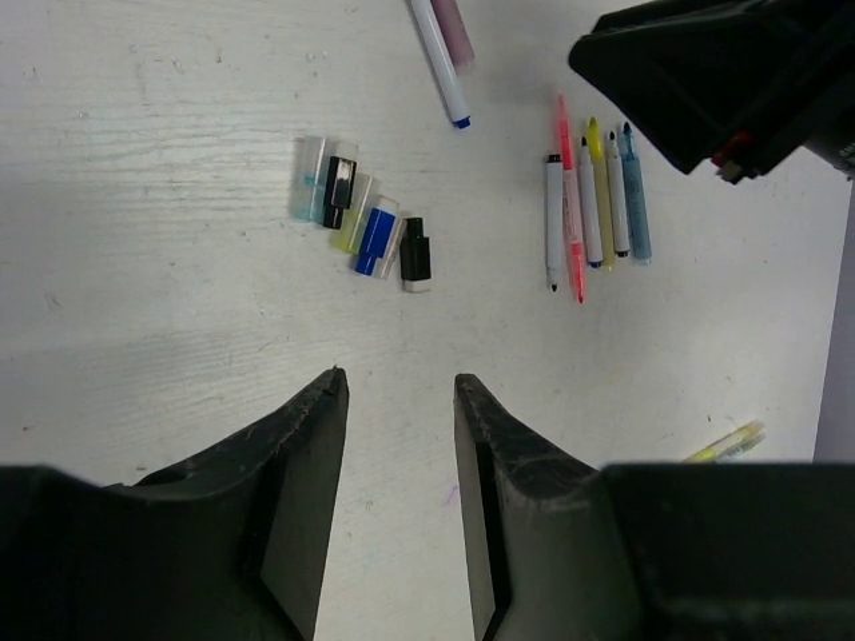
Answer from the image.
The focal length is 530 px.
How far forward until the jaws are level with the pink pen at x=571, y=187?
Approx. 20.2 centimeters
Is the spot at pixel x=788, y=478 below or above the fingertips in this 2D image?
Below
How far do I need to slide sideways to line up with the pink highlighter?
Right 2.6 centimeters
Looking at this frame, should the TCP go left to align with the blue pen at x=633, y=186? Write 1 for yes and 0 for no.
0
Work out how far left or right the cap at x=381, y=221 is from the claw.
Left 1.4 centimeters
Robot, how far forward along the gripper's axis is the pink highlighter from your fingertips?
Approx. 20.5 centimeters
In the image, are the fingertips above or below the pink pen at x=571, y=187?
Below
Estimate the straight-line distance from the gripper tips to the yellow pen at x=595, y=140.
Approx. 27.0 centimeters
